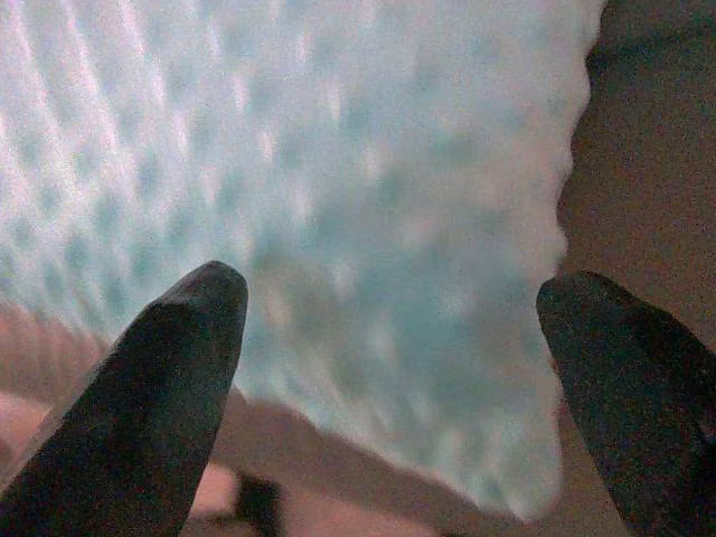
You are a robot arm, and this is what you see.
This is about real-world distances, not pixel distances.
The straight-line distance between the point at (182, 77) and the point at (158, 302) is 2.5 in.
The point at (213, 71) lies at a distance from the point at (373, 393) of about 3.7 in.
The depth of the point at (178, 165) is 4.5 in.
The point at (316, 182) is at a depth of 4.2 in.
